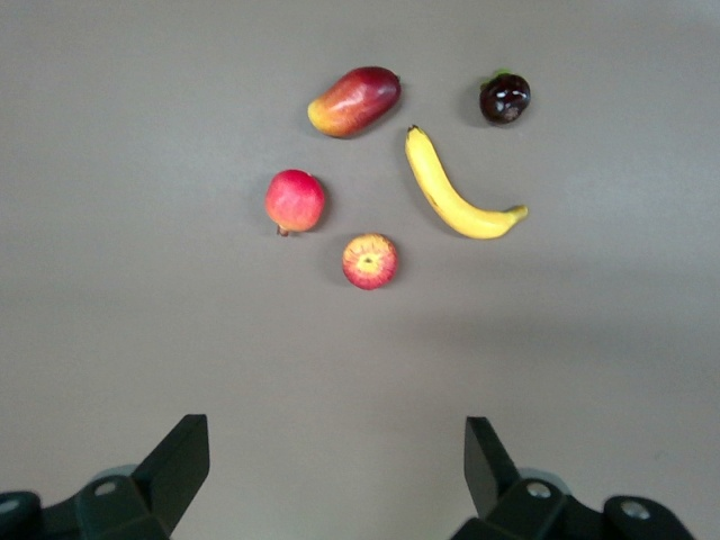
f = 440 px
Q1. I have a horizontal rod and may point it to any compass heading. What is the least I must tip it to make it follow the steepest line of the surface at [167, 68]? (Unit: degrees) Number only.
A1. 0

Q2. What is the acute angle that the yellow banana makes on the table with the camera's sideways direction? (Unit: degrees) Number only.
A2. 34

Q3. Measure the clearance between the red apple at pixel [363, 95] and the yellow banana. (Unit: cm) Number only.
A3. 3.5

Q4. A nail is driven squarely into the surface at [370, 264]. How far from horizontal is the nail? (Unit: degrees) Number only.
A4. 84

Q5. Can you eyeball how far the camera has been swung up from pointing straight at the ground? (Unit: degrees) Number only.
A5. 9

